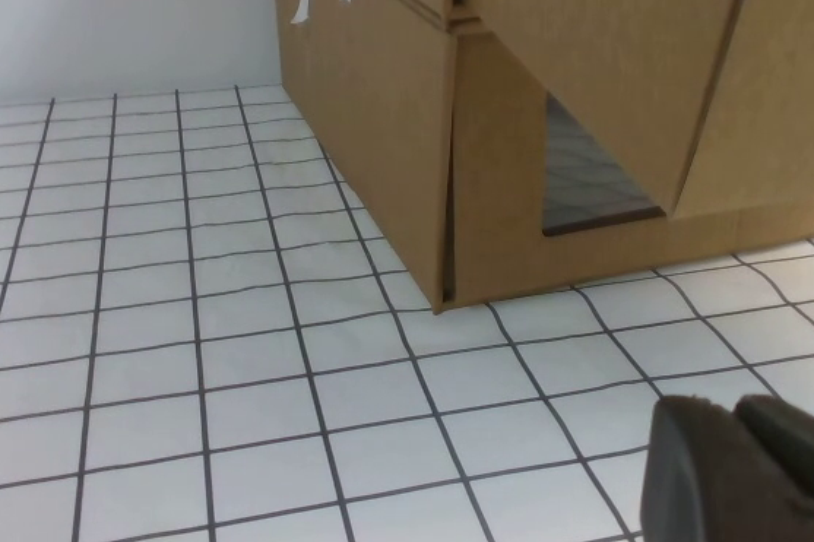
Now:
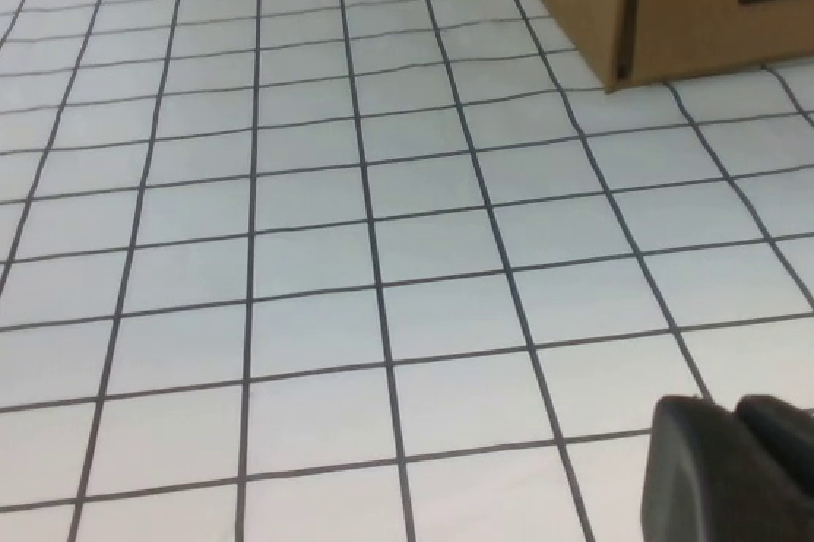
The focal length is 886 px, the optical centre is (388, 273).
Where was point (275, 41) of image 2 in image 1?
[119, 263]
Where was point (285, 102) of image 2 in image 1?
[126, 327]
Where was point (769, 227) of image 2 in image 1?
[581, 447]
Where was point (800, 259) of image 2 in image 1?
[609, 479]
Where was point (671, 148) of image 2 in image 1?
[493, 368]
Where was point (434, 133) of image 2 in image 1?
[273, 356]
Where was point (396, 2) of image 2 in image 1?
[241, 223]
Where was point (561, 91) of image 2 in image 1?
[394, 312]
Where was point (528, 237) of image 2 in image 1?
[362, 465]
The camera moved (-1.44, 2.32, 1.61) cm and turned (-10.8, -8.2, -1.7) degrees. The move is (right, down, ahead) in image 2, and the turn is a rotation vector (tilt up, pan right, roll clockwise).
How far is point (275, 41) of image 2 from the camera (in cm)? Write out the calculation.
In image 1: (119, 263)
Lens distortion: small
Corrected for the turn = (119, 263) rotated by (10.8, 8.2, 1.7) degrees = (252, 90)
Parallax in y = 90 − 41 = 49 px
Pixels from centre = 90 − 273 = -183 px
Depth = (focal length × move down − pixels from centre × move ahead) / parallax = (886 × 2.32 − (-183) × 1.61) / 49 = (2055.52 − (-294.63)) / 49 = 2350.15 / 49 = 48.0 cm
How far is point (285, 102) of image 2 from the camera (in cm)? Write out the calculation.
In image 1: (126, 327)
Lens distortion: small
Corrected for the turn = (126, 327) rotated by (10.8, 8.2, 1.7) degrees = (259, 154)
Parallax in y = 154 − 102 = 52 px
Pixels from centre = 154 − 273 = -119 px
Depth = (focal length × move down − pixels from centre × move ahead) / parallax = (886 × 2.32 − (-119) × 1.61) / 52 = (2055.52 − (-191.59)) / 52 = 2247.11 / 52 = 43.2 cm
